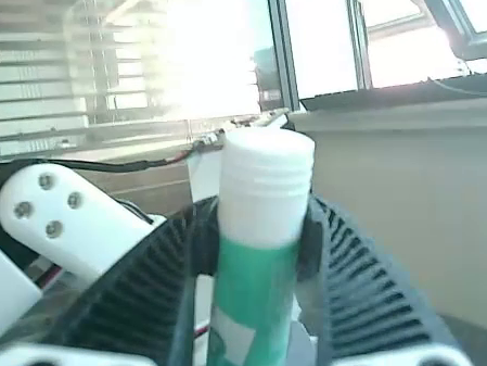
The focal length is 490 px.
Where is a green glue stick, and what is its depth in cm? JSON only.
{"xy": [267, 161], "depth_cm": 10.9}
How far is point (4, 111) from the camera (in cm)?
59.7
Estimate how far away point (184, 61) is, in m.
0.701
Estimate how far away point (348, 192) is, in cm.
72.5
